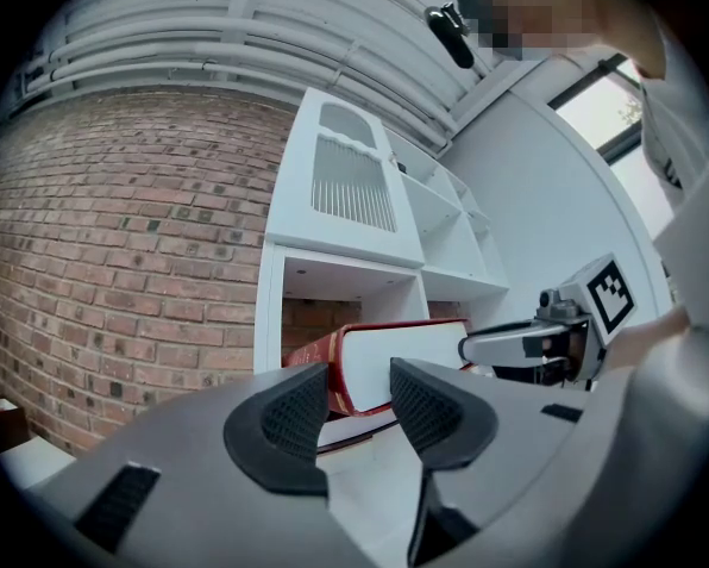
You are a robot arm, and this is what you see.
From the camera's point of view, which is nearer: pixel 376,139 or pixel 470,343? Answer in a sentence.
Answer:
Pixel 470,343 is closest.
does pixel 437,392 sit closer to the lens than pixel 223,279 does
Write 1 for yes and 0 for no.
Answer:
1
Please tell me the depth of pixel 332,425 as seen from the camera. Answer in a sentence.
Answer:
Its depth is about 165 mm.
